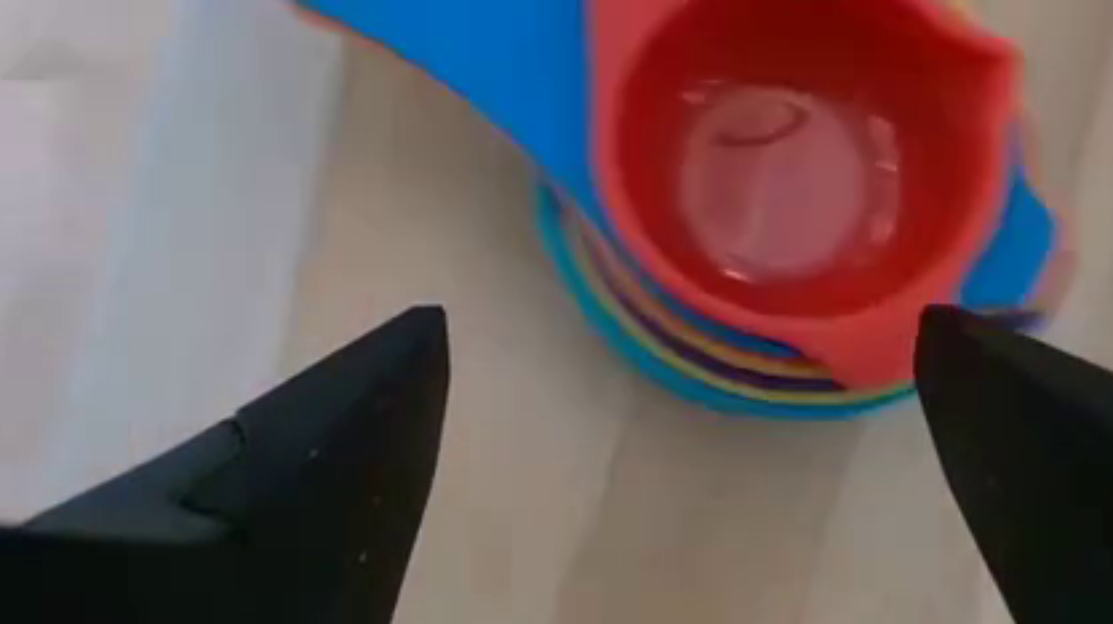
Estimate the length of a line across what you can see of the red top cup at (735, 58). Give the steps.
Physical span ≈ 6.0 cm
Edges: (593, 78), (969, 26)
Span in the image = sqrt((969 - 593)^2 + (78 - 26)^2) = 380 px
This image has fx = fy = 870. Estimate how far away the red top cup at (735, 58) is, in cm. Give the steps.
Distance from the camera = focal length * physical span / span in the image = 870 * 6.0 / 380 = 13.7 cm
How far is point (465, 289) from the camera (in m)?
0.196
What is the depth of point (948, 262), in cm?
13.0
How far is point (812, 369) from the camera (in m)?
0.137
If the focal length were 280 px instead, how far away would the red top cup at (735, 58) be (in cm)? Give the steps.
Distance from the camera = focal length * physical span / span in the image = 280 * 6.0 / 380 = 4.4 cm
